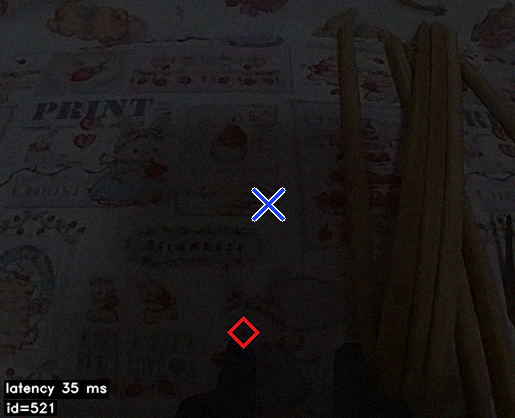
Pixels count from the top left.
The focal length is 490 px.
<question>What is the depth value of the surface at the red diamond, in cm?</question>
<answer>13.6</answer>
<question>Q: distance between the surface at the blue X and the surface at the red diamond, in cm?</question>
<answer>4.7</answer>
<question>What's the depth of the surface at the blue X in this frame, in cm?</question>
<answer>16.5</answer>
